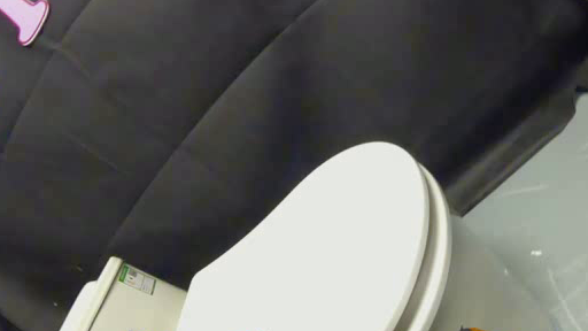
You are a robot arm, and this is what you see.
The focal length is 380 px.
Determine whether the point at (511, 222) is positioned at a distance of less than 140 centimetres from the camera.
Yes.
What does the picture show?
It shows a tilted view of a white toilet with a closed lid in front of a black backdrop.
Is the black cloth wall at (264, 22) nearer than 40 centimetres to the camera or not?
No.
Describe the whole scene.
A white toilet with its lid down is seen at a tilted angle, with a small label on its tank. Behind it hangs a large, dark sheet with visible folds or seams, and a pale grey floor shows at the right. Part of a pink item is in the top left corner, and a bit of something orange is at the bottom edge.
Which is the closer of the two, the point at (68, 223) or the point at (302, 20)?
The point at (302, 20).
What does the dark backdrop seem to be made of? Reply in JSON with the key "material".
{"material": "fabric"}
